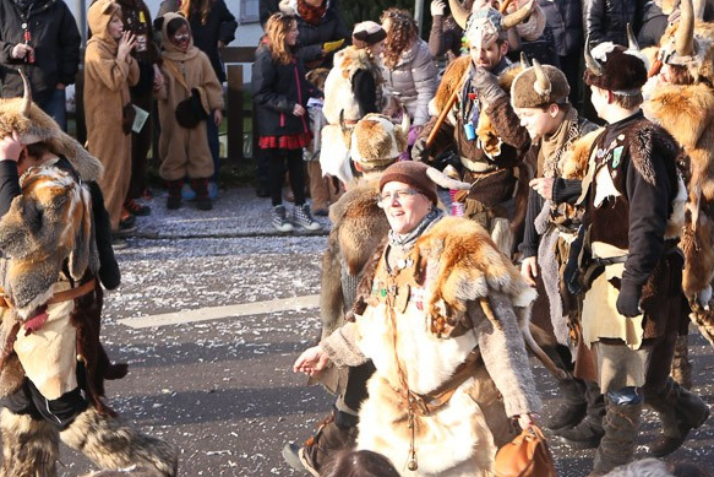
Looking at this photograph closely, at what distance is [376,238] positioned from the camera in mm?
6623

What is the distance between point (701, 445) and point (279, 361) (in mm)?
2555

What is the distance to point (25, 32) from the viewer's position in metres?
11.3

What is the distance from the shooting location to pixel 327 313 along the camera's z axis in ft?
22.9

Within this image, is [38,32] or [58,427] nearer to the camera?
[58,427]

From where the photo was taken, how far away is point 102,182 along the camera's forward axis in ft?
37.0

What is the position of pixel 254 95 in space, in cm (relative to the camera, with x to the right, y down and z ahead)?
(-79, -110, 1163)

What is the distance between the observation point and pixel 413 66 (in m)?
10.4

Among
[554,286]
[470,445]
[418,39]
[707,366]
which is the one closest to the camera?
[470,445]

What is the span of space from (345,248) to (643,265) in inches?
51.4

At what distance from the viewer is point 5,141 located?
607 cm

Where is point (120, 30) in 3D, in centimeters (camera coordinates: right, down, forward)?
(-176, -156, 1140)

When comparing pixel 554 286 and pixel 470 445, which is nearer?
pixel 470 445

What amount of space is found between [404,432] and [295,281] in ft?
15.6

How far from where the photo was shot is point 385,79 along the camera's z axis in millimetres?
10404

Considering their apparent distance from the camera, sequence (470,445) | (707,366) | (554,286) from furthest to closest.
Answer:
(707,366)
(554,286)
(470,445)

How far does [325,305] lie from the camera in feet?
22.9

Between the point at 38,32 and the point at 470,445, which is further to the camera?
the point at 38,32

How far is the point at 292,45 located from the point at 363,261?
503 cm

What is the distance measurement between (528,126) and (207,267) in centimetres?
402

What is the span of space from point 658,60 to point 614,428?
2.41 metres

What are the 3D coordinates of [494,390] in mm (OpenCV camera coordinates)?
(507, 561, 5604)

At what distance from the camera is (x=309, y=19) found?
11840 mm
